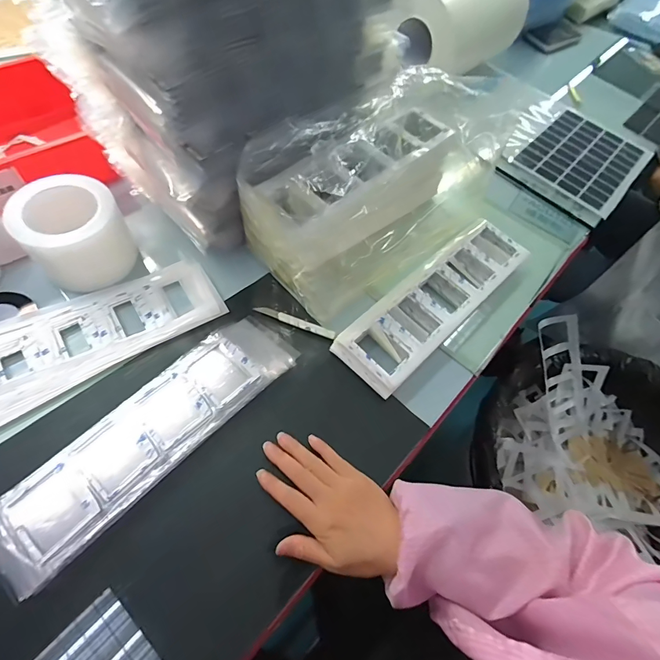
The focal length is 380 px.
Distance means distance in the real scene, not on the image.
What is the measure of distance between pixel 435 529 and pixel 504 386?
0.446m

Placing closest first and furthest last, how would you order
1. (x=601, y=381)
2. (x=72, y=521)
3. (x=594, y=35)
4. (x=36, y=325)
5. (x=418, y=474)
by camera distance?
(x=72, y=521), (x=36, y=325), (x=418, y=474), (x=601, y=381), (x=594, y=35)

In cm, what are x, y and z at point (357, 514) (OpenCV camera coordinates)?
(2.7, 17.8, 37.0)

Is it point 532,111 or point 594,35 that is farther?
point 594,35

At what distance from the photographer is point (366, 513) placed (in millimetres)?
371

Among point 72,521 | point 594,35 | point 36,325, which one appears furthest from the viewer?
point 594,35

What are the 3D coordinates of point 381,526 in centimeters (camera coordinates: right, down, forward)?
(4.9, 18.7, 36.6)

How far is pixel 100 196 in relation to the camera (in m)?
0.455

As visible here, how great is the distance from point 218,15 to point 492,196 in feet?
1.579

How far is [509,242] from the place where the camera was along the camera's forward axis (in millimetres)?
571

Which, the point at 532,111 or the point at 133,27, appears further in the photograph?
the point at 532,111

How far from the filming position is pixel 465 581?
349 millimetres

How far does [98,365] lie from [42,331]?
0.080 meters

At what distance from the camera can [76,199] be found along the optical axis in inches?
17.53

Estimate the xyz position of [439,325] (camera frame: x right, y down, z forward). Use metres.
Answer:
(0.140, -0.006, 0.490)

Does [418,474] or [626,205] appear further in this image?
[626,205]

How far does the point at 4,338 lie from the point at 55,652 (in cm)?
251.5

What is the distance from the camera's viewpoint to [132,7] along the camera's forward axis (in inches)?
11.04

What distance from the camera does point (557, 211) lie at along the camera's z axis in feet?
2.162

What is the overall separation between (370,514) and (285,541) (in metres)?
0.084

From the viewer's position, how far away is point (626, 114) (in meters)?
0.873

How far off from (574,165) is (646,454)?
65.2cm

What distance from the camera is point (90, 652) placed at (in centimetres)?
204.3
